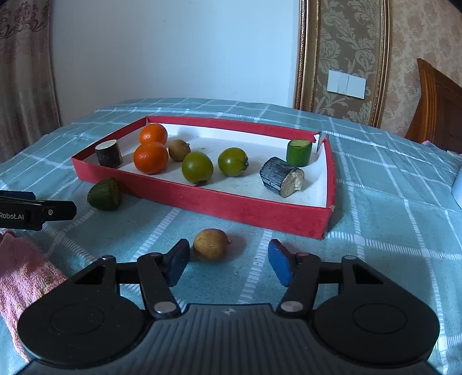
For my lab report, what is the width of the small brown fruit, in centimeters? 2.6
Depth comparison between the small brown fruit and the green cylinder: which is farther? green cylinder
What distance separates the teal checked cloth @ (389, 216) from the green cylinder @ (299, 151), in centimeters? 14.2
